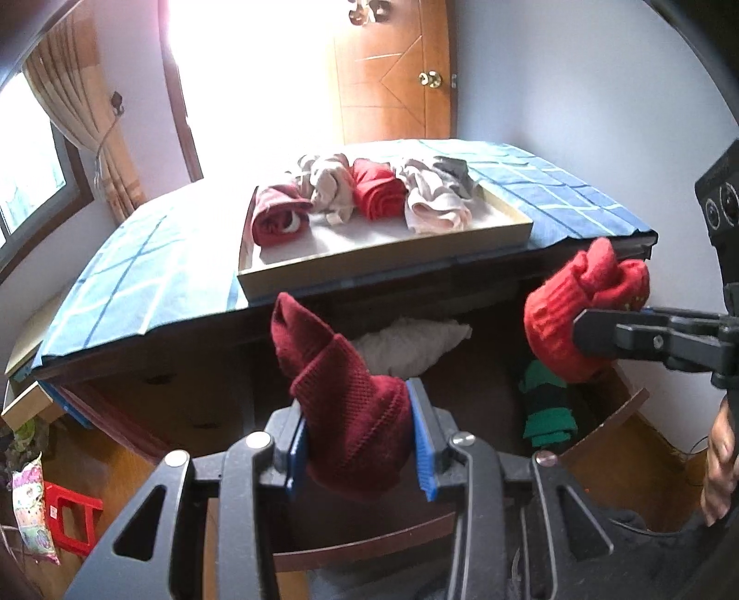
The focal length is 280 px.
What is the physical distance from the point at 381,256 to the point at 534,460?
201mm

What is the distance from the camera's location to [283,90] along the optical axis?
1148mm

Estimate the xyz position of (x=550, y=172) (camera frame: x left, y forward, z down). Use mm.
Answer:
(-460, 512, -348)

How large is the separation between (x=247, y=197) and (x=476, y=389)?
0.476 m

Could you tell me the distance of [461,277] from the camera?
272mm

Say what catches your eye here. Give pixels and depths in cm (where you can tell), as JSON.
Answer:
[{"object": "shallow tray", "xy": [388, 259], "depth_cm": 24.3}, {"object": "wooden door", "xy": [393, 69]}, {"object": "red stool", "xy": [69, 513]}, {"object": "dark red knitted roll", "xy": [342, 397], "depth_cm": 9.5}, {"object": "green-and-black roll", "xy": [548, 406], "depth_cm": 27.3}, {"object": "blue checked cloth", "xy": [139, 277], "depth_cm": 29.7}]

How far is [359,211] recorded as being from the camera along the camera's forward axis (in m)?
0.341

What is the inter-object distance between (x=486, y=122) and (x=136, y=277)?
1108mm

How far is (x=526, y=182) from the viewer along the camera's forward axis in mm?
450

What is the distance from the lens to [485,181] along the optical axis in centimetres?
44.4

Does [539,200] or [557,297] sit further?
[539,200]

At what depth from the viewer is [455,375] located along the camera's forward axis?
1.145 feet

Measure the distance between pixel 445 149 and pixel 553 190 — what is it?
0.322 meters

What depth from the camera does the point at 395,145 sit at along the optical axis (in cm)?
67.9

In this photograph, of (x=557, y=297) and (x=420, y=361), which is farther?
(x=420, y=361)

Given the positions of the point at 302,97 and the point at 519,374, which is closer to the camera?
the point at 519,374

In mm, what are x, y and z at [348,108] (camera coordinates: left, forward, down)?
(66, 1210, -1097)

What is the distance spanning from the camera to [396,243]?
0.232 metres
